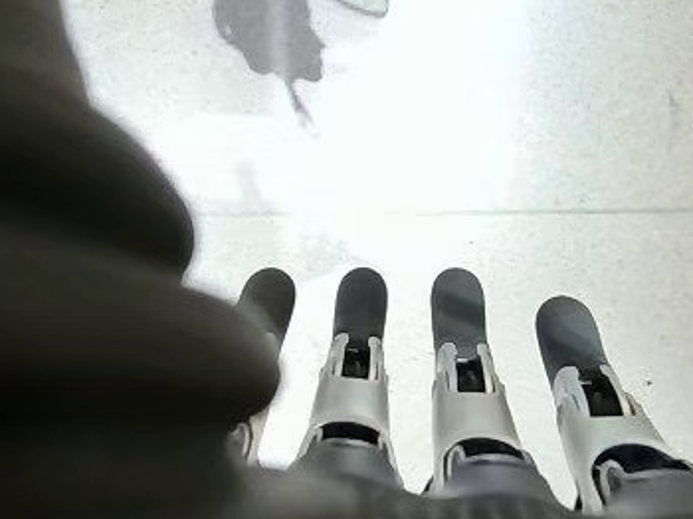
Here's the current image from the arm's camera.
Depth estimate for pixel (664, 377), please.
It's about 58.6 cm away.
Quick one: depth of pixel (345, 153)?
Close to 57.1 cm.
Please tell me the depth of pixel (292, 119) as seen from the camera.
Its depth is about 56.9 cm.
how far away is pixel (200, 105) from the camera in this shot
About 57.3 cm.
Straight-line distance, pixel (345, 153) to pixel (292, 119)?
About 6.0 cm.
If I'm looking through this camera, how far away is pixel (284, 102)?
Looks like 56.7 cm.
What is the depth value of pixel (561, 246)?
Estimated at 57.2 cm.
